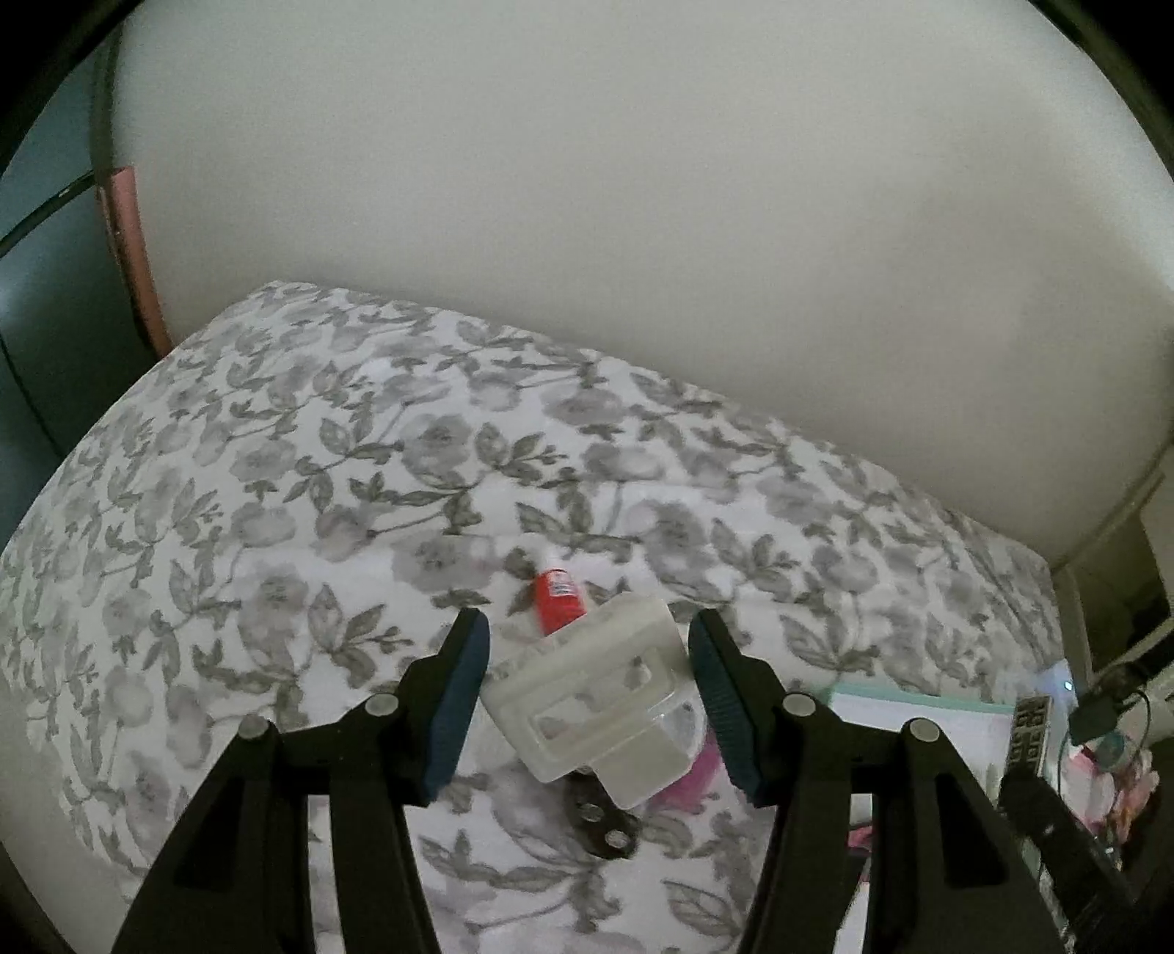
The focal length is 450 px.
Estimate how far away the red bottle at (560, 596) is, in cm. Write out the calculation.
Physical size ≈ 3.0 cm
Edges: (535, 607), (579, 589)
Apparent size = √((579 - 535)² + (607 - 589)²) = 48 px
Distance from the camera = focal length · physical size / apparent size = 450 · 3.0 / 48 = 28.1 cm
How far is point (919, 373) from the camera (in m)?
0.371
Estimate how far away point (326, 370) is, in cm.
41.5
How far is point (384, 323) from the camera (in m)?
0.477
